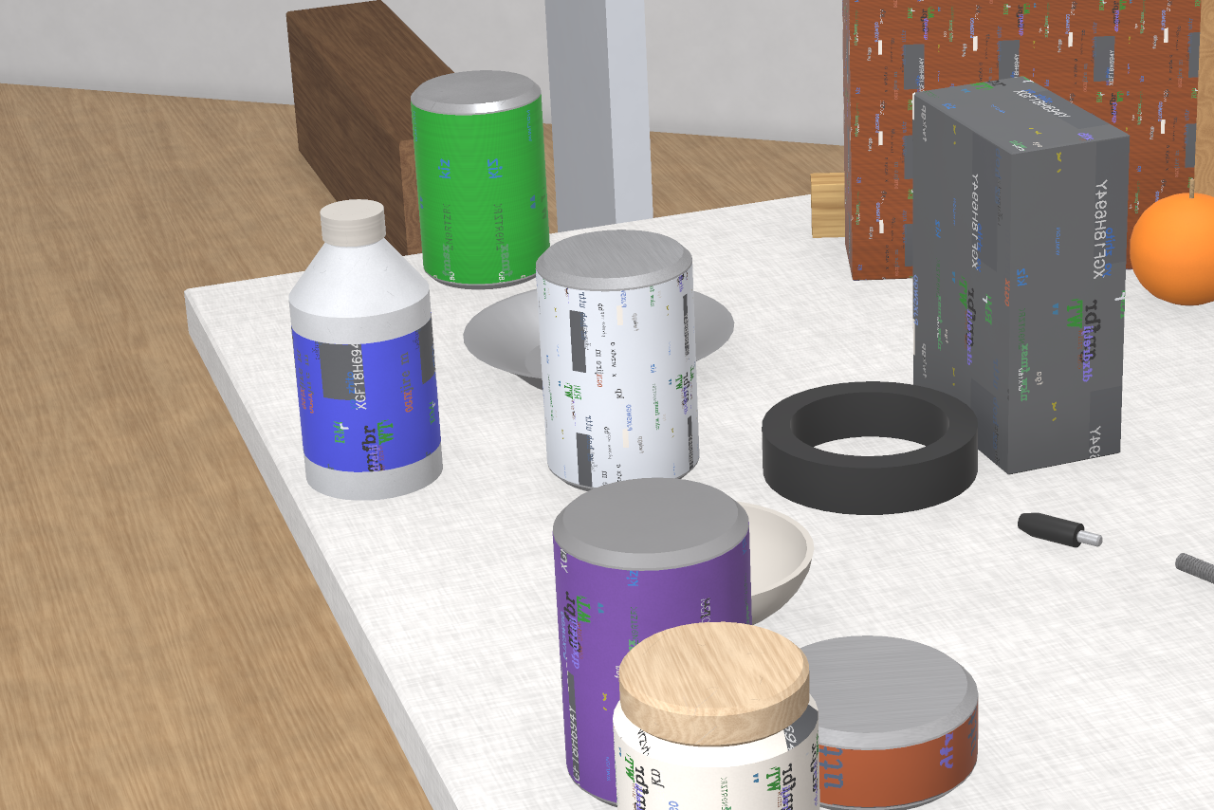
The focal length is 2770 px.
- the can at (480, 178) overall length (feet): 0.4
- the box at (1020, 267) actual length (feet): 0.6
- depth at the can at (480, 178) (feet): 5.1
